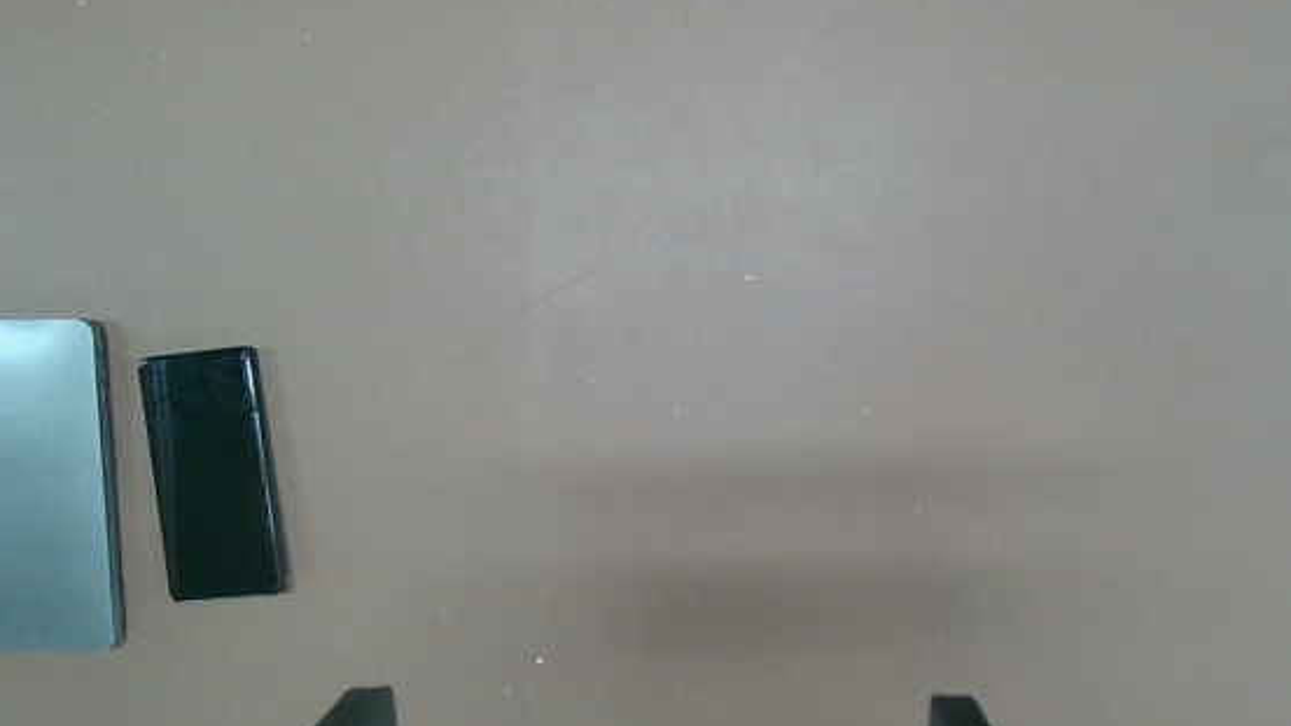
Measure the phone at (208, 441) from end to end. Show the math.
Actual size ≈ 15.5 cm
Endpoints: (196, 354), (231, 597)
Size in the image = sqrt((231 - 196)^2 + (597 - 354)^2) = 246 px
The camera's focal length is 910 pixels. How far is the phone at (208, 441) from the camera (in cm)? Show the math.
Depth = focal length * actual size / size in the image = 910 * 15.5 / 246 = 57.3 cm
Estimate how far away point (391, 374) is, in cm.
56.3
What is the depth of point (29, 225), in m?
0.557
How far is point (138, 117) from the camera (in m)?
0.551
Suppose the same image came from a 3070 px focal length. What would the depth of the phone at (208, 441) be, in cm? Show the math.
Depth = focal length * actual size / size in the image = 3070 * 15.5 / 246 = 193.4 cm
